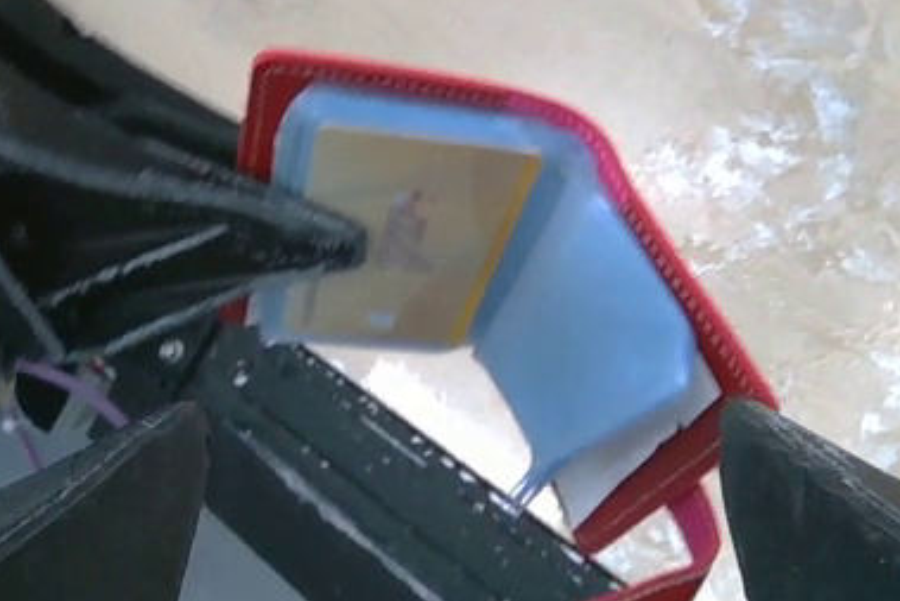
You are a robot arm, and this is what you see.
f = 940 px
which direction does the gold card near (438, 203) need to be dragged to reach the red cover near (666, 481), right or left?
right
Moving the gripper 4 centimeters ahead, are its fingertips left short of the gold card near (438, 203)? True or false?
True.
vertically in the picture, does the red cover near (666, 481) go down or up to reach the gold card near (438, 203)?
up
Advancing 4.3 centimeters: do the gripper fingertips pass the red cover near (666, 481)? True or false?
True.
